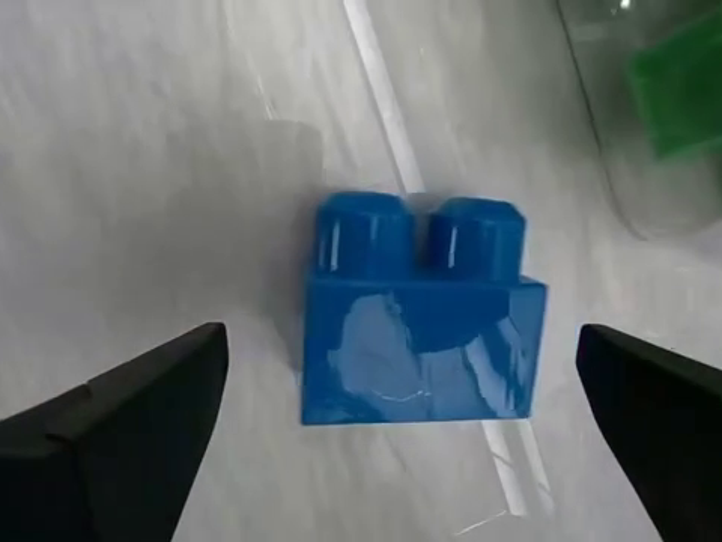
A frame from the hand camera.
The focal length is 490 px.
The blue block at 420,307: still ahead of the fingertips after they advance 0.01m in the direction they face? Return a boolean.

True

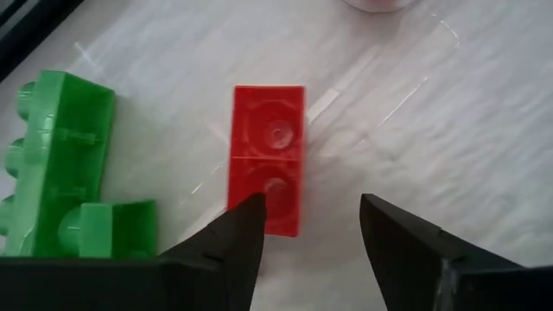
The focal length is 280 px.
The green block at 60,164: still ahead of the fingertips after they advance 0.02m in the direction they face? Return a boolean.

True

